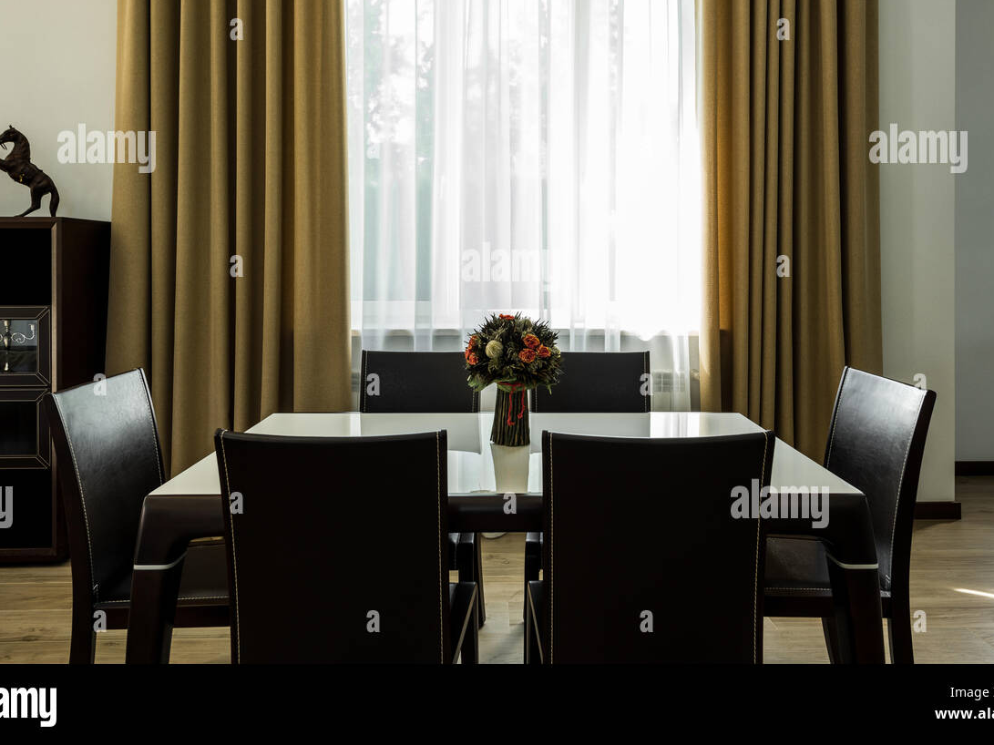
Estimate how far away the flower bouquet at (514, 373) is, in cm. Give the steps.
Edges: (510, 314), (510, 447)
Real size ~ 30.0 cm
Size in pixels = 447 - 314 = 133 px
Focal length ~ 750 px
Depth = focal length * real size / size in pixels = 750 * 30.0 / 133 = 169.2 cm
